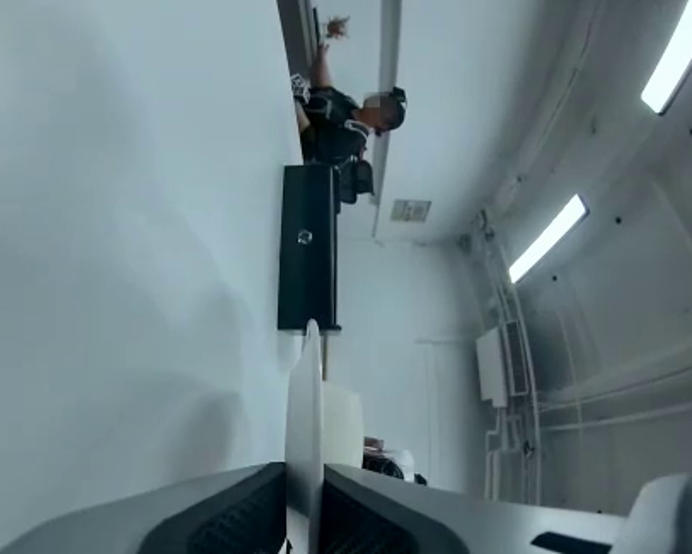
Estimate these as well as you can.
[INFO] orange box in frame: false
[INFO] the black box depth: 1.1 ft
